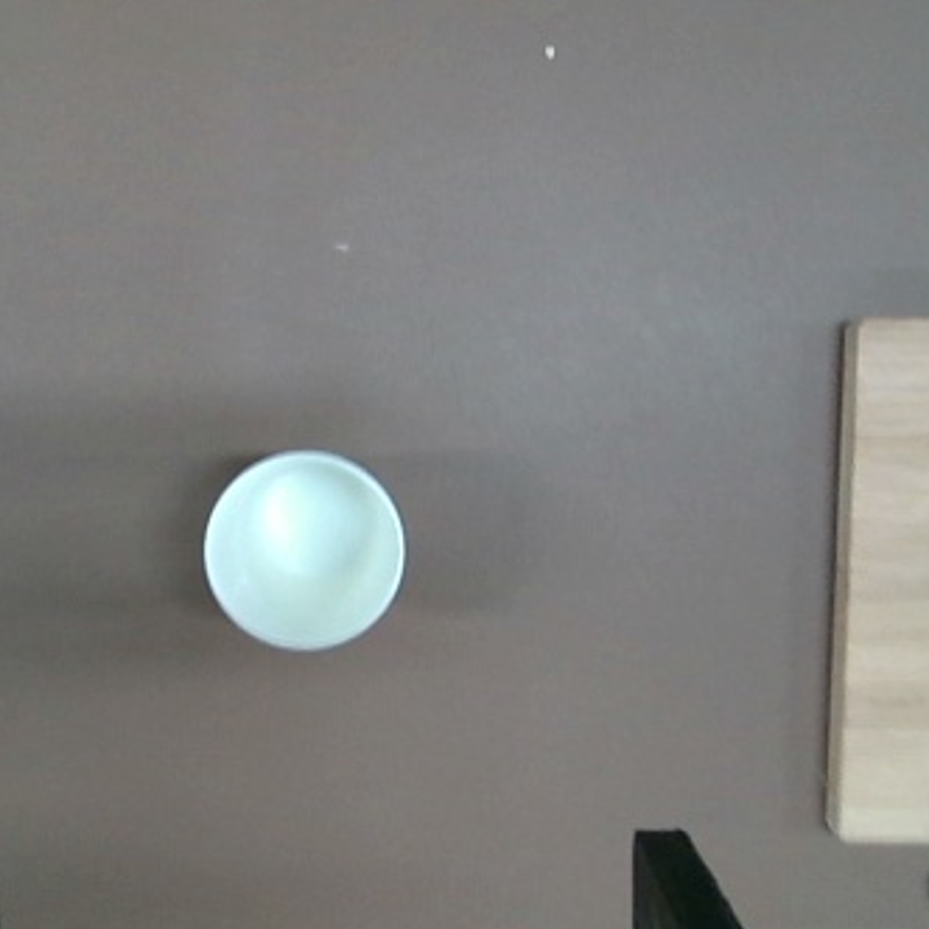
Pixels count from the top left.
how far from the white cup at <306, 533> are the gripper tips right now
29.6 cm
